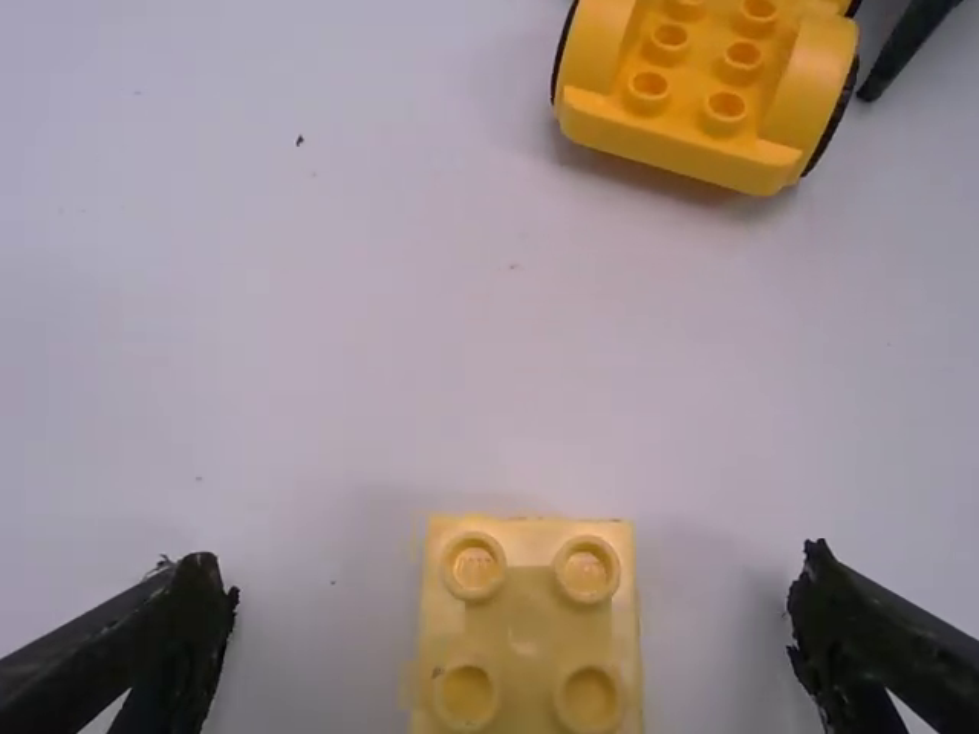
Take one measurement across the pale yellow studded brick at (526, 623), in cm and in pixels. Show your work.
True span ≈ 3.2 cm
Edge pixels: (419, 623), (638, 623)
Span in the image = 638 - 419 = 219 px
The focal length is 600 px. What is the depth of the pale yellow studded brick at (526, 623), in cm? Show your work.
Depth = focal length * true span / span in the image = 600 * 3.2 / 219 = 8.8 cm
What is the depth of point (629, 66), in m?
0.128
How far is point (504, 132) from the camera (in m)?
0.151
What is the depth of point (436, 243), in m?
0.137
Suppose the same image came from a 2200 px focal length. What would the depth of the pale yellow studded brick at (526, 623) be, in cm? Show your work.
Depth = focal length * true span / span in the image = 2200 * 3.2 / 219 = 32.1 cm
